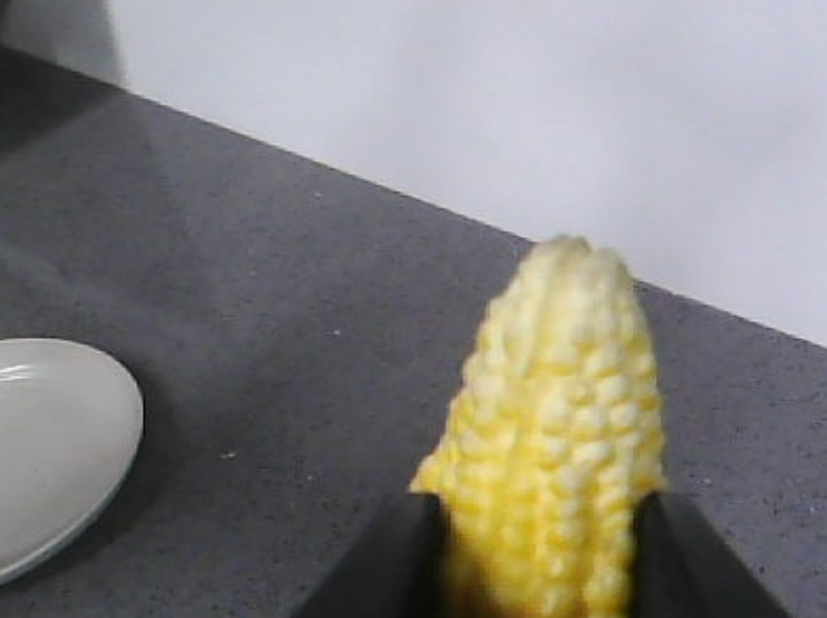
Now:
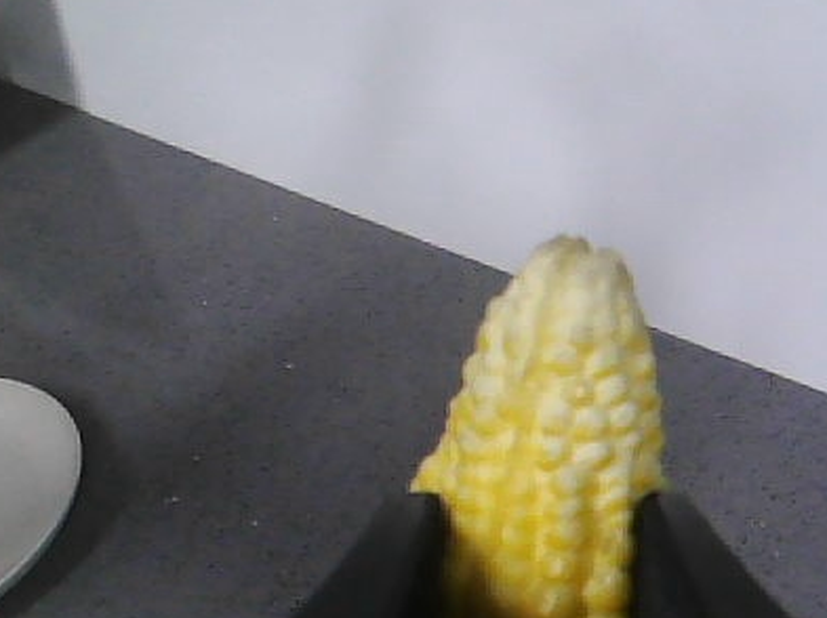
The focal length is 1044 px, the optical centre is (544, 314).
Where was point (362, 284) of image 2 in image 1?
[404, 257]
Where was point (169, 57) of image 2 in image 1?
[214, 38]
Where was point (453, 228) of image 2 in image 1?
[491, 202]
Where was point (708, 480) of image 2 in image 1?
[744, 440]
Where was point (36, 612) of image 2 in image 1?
[104, 558]
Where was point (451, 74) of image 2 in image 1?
[494, 51]
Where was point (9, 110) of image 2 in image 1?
[55, 90]
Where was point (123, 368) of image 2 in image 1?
[175, 334]
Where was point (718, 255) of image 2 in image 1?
[753, 225]
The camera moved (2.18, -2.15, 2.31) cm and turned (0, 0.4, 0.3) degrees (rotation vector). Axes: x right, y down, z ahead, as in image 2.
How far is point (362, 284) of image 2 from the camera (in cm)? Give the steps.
Match in image 1: (404, 257)
Lens distortion: small
Without the rotation = (404, 257) rotated by (0, -0.4, -0.3) degrees = (396, 258)
Shift in x = 396 − 362 = 34 px
Pixels from centre = 396 − 544 = -148 px
Depth = (focal length × move right − pixels from centre × move ahead) ÷ shift = (1044 × 2.18 − (-148) × 2.31) ÷ 34 = (2275.92 − (-341.88)) ÷ 34 = 2617.8 ÷ 34 = 77.0 cm
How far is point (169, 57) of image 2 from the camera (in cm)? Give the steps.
Match in image 1: (214, 38)
Lens distortion: small
Without the rotation = (214, 38) rotated by (0, -0.4, -0.3) degrees = (205, 39)
Shift in x = 205 − 169 = 36 px
Pixels from centre = 205 − 544 = -339 px
Depth = (focal length × move right − pixels from centre × move ahead) ÷ shift = (1044 × 2.18 − (-339) × 2.31) ÷ 36 = (2275.92 − (-783.09)) ÷ 36 = 3059.01 ÷ 36 = 85.0 cm
